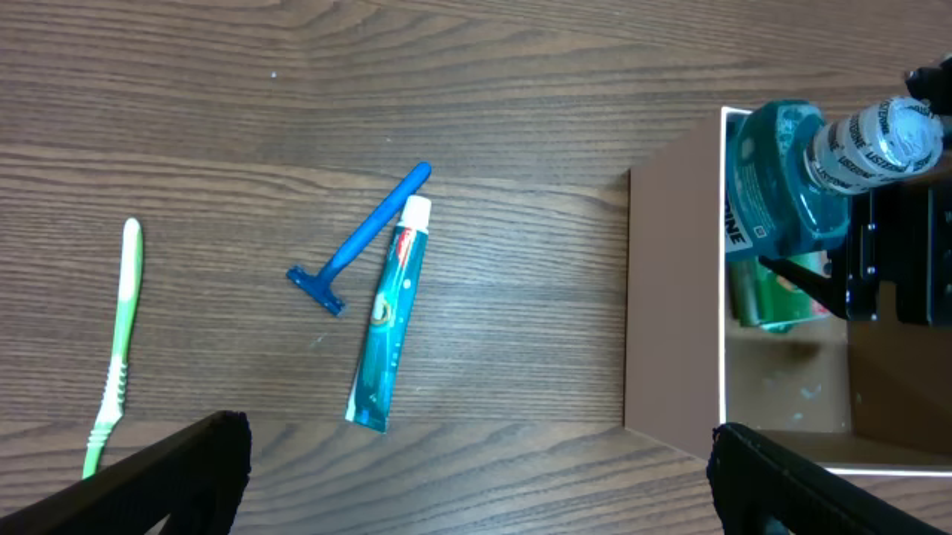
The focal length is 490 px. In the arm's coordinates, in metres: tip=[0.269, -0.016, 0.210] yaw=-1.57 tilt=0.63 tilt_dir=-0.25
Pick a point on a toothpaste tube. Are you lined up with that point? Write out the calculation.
Toothpaste tube: pixel (372, 393)
Spot straight below the gripper: (414, 370)
Error right in the image ~ -0.025 m
Error up in the image ~ -0.012 m
Image right, in the arm's axes = (cos(yaw), sin(yaw)) = (cos(-1.57), sin(-1.57)) = (0.001, -1.000)
Image up, in the arm's axes = (-sin(yaw), cos(yaw)) = (1.000, 0.001)
Move = error right * image right + error up * image up = -0.025 * (0.001, -1.000) + (-0.012) * (1.000, 0.001) = (-0.012, 0.025) m
New position = tip + move = (0.269, -0.016) + (-0.012, 0.025) = (0.257, 0.009) m
Distance to move = sqrt((-0.012)**2 + 0.025**2) = 0.028 m
Lined up (within 0.02 m)? 0.028 >= 0.02, so no
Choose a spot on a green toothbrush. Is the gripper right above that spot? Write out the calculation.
Green toothbrush: pixel (130, 268)
Spot straight below the gripper: (414, 370)
Error right in the image ~ -0.170 m
Error up in the image ~ 0.060 m
Image right, in the arm's axes = (cos(yaw), sin(yaw)) = (cos(-1.57), sin(-1.57)) = (0.001, -1.000)
Image up, in the arm's axes = (-sin(yaw), cos(yaw)) = (1.000, 0.001)
Move = error right * image right + error up * image up = -0.170 * (0.001, -1.000) + 0.060 * (1.000, 0.001) = (0.060, 0.170) m
New position = tip + move = (0.269, -0.016) + (0.060, 0.170) = (0.329, 0.154) m
Distance to move = sqrt(0.060**2 + 0.170**2) = 0.180 m
Lined up (within 0.02 m)? 0.180 >= 0.02, so no
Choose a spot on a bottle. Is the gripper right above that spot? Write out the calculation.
Bottle: pixel (805, 162)
Spot straight below the gripper: (414, 370)
Error right in the image ~ 0.162 m
Error up in the image ~ 0.099 m
Image right, in the arm's axes = (cos(yaw), sin(yaw)) = (cos(-1.57), sin(-1.57)) = (0.001, -1.000)
Image up, in the arm's axes = (-sin(yaw), cos(yaw)) = (1.000, 0.001)
Move = error right * image right + error up * image up = 0.162 * (0.001, -1.000) + 0.099 * (1.000, 0.001) = (0.099, -0.162) m
New position = tip + move = (0.269, -0.016) + (0.099, -0.162) = (0.368, -0.178) m
Distance to move = sqrt(0.099**2 + (-0.162)**2) = 0.190 m
Lined up (within 0.02 m)? 0.190 >= 0.02, so no
